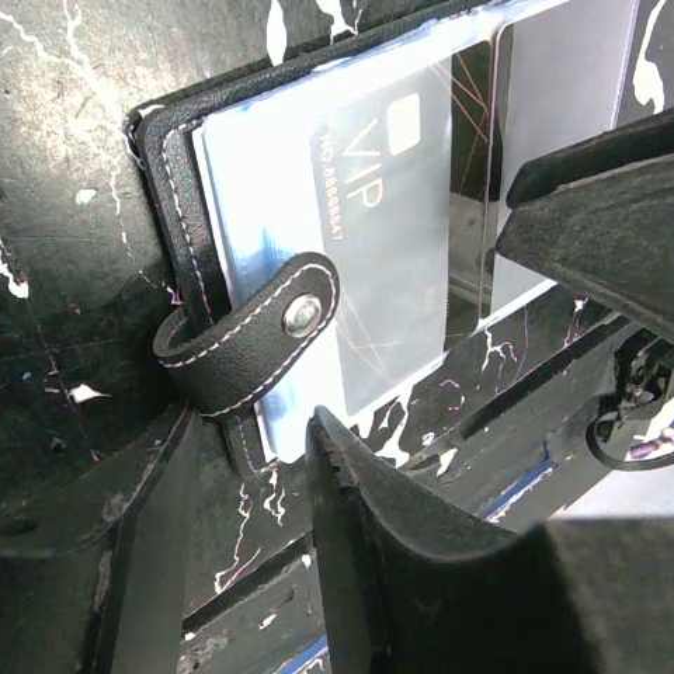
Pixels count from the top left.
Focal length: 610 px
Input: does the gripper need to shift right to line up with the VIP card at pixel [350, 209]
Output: Yep
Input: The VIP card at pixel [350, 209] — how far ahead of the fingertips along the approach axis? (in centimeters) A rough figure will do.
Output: 3 centimeters
